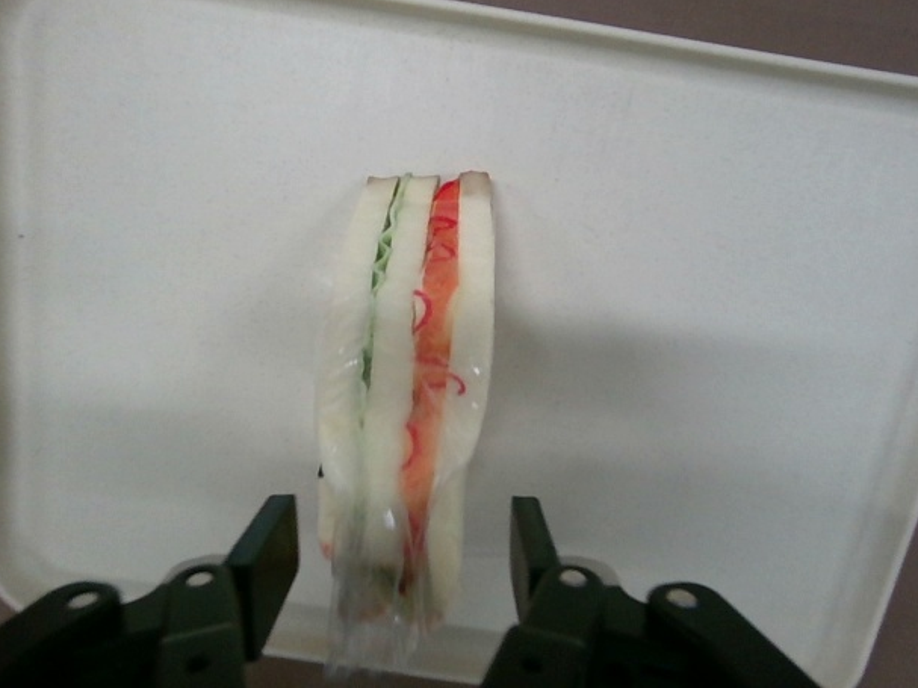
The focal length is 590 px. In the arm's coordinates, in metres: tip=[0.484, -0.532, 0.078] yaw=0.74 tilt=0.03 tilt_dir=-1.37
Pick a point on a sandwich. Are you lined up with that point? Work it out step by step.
Sandwich: at (407, 401)
Spot straight below the gripper: (406, 520)
Gap right in the image ≈ 0.001 m
Gap up in the image ≈ 0.034 m
Image right, in the arm's axes = (cos(yaw), sin(yaw)) = (cos(0.74), sin(0.74)) = (0.738, 0.674)
Image up, in the arm's axes = (-sin(yaw), cos(yaw)) = (-0.674, 0.738)
Move = gap right × image right + gap up × image up = 0.001 × (0.738, 0.674) + 0.034 × (-0.674, 0.738) = (-0.022, 0.026) m
New position = tip + move = (0.484, -0.532) + (-0.022, 0.026) = (0.462, -0.506) m
Distance to move = √((-0.022)² + 0.026²) = 0.034 m
Lined up (within 0.02 m)? 0.034 ≥ 0.02, so no
